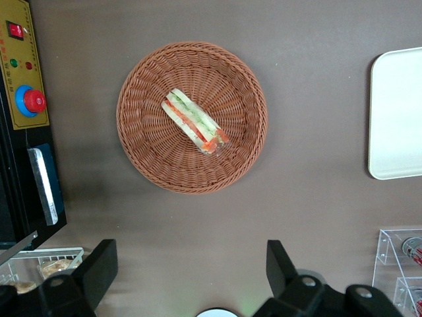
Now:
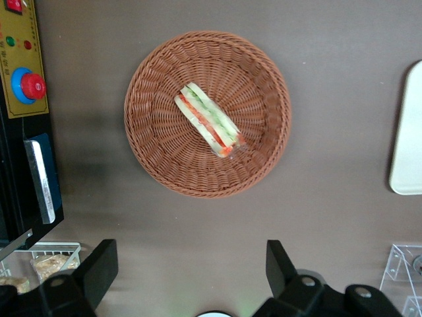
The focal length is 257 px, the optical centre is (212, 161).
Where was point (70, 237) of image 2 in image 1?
[74, 242]
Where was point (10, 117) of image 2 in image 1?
[14, 128]
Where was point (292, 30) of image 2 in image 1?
[262, 36]
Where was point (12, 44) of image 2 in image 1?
[15, 65]
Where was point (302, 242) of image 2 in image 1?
[293, 233]
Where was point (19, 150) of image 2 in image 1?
[23, 158]
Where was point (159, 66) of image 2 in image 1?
[145, 76]
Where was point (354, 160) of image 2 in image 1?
[333, 150]
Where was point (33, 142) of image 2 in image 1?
[35, 150]
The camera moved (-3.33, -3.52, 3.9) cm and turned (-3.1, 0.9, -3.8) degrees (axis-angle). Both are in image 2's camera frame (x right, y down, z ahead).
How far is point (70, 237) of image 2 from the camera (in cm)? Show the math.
Match in image 1: (74, 242)
Lens distortion: small
With the camera's turn undone = (74, 242) rotated by (3.1, -0.9, 3.8) degrees = (66, 218)
Parallax in y = 218 − 237 = -19 px
Pixels from centre = 218 − 161 = 57 px
Depth = (focal length × move down − pixels from centre × move ahead) / parallax = (257 × (-3.52) − 57 × 3.9) / (-19) = (-904.64 − 222.3) / (-19) = -1126.94 / (-19) = 59.3 cm
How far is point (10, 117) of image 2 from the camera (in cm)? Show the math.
Match in image 1: (14, 128)
Lens distortion: small
With the camera's turn undone = (14, 128) rotated by (3.1, -0.9, 3.8) degrees = (9, 100)
Parallax in y = 100 − 117 = -17 px
Pixels from centre = 100 − 161 = -61 px
Depth = (focal length × move down − pixels from centre × move ahead) / parallax = (257 × (-3.52) − (-61) × 3.9) / (-17) = (-904.64 − (-237.9)) / (-17) = -666.74 / (-17) = 39.2 cm
